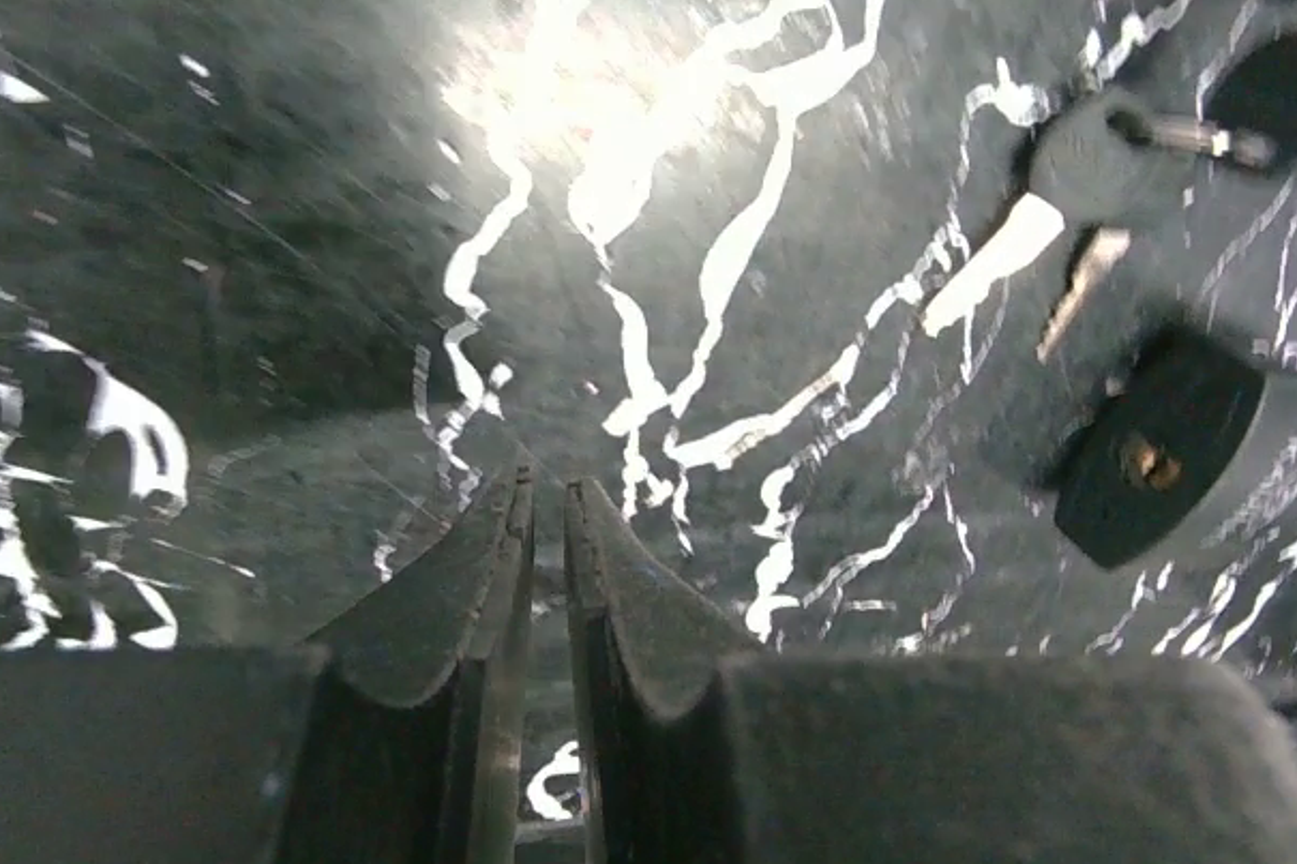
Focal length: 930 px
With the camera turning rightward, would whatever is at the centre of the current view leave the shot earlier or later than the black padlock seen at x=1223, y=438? Earlier.
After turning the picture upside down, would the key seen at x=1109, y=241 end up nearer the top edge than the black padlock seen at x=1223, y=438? No.
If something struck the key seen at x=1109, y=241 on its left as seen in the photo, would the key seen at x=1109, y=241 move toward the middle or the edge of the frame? The edge.
